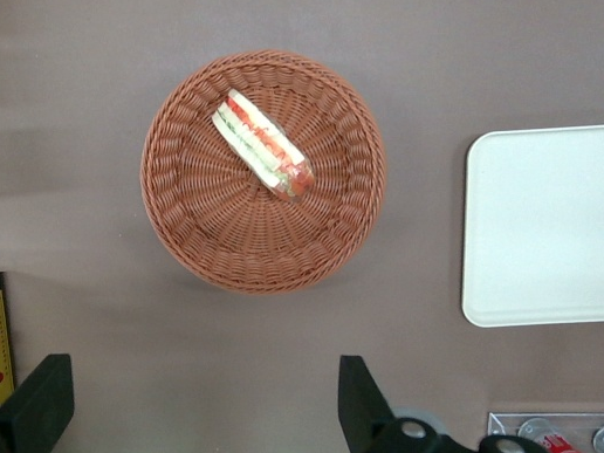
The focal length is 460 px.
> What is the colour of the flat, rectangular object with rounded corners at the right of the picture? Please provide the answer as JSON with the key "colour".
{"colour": "white"}
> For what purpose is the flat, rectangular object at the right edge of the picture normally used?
It is normally used for carrying or serving food and other items.
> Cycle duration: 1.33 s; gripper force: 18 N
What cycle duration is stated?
1.33 s
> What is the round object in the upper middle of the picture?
A woven wicker basket
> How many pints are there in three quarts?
There are six pints in three quarts.
> I want to know how far the basket @ 194,228 is from the camera. In centimetres, please. A rough figure will do.
Estimated at 60 cm.
